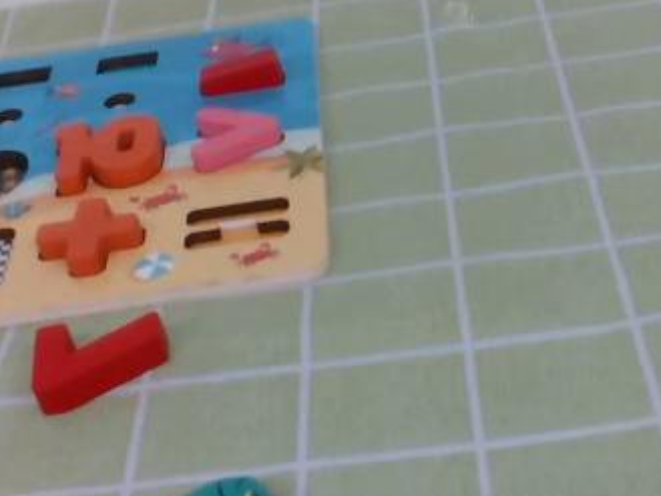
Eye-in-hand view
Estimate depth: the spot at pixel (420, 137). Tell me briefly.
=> Estimated at 0.477 m.
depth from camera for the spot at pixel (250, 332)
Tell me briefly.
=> Roughly 0.392 m.
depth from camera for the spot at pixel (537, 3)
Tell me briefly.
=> The depth is 0.560 m.
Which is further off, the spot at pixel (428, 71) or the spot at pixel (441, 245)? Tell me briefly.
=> Looks like the spot at pixel (428, 71).
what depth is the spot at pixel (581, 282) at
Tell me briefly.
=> Estimated at 0.389 m.
